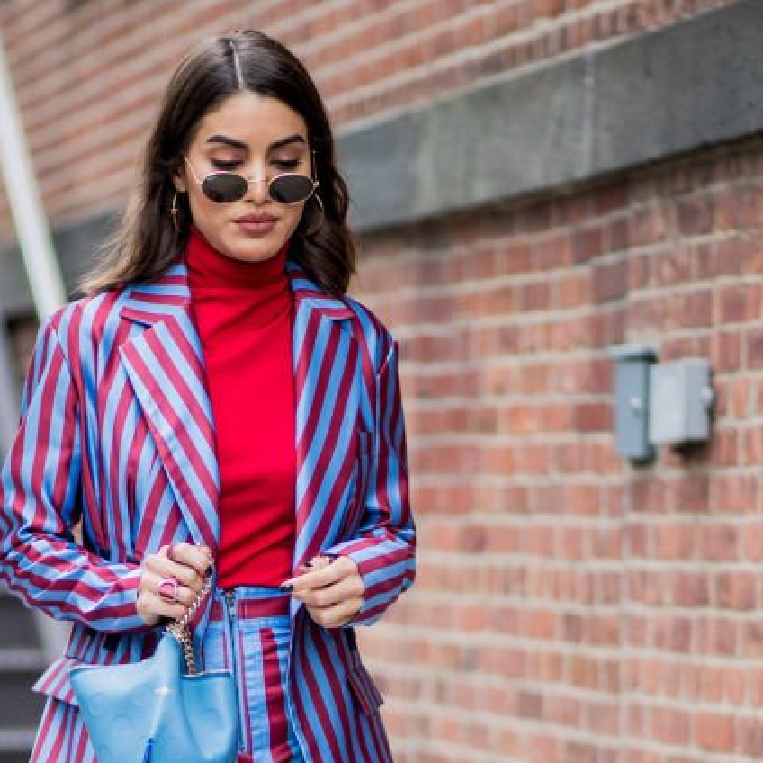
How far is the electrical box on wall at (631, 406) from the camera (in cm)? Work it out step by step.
Opposite edges: (633, 346), (633, 466)
Actual size ≈ 21.6 cm
Size in pixels = 466 - 346 = 120 px
Focal length ≈ 2740 px
Depth = focal length · actual size / size in pixels = 2740 · 21.6 / 120 = 493.2 cm
